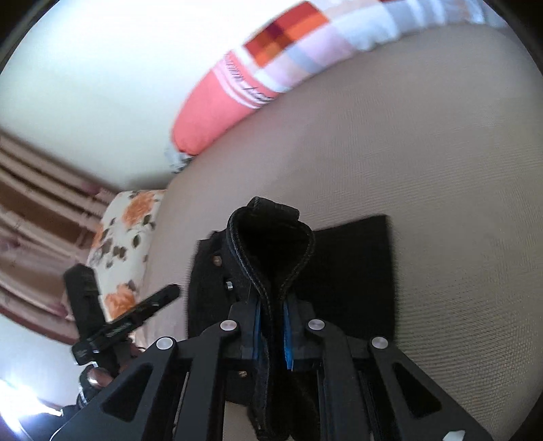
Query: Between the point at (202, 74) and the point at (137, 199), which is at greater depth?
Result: the point at (137, 199)
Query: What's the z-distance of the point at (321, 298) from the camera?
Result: 164 millimetres
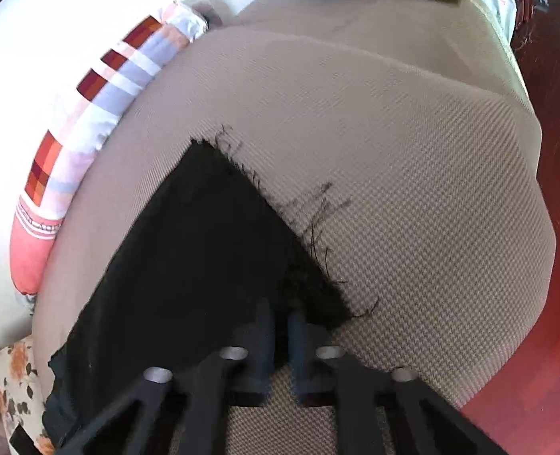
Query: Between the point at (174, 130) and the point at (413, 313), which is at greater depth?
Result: the point at (174, 130)
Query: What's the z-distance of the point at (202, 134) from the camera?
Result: 225 millimetres
